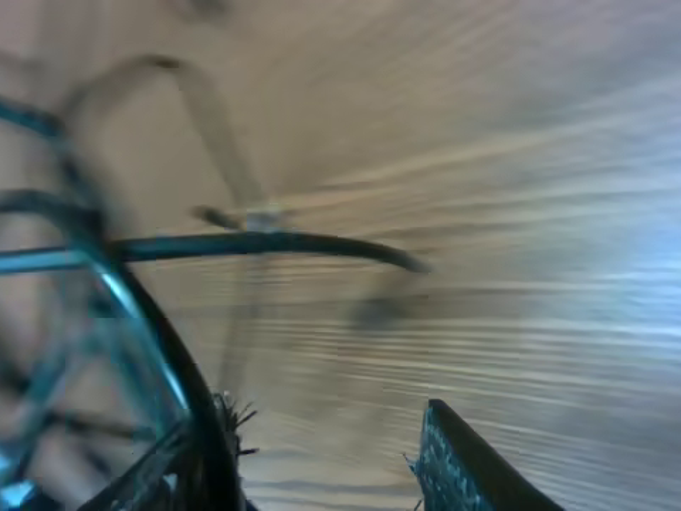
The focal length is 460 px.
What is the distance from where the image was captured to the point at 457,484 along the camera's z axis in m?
0.070

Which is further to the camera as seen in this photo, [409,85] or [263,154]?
[263,154]

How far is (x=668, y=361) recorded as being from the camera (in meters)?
0.162

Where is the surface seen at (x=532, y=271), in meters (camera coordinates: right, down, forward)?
(0.081, 0.007, 0.196)

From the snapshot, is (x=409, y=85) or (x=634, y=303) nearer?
(x=634, y=303)

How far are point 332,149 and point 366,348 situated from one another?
0.398 feet

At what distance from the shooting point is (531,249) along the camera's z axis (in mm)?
197

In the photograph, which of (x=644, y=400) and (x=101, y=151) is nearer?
(x=644, y=400)

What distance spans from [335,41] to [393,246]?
142 mm

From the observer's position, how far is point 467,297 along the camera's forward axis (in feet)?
0.704

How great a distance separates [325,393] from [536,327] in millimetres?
127

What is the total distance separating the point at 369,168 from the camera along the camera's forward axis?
0.860 ft

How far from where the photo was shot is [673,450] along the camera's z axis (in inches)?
6.25

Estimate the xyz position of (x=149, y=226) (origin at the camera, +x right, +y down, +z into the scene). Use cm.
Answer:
(-18.3, -2.8, 43.7)

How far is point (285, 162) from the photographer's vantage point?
311 mm

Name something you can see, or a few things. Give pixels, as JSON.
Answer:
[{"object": "cable", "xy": [139, 320]}]

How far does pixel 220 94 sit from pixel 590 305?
31.6 centimetres

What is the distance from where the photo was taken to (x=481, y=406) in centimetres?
20.5
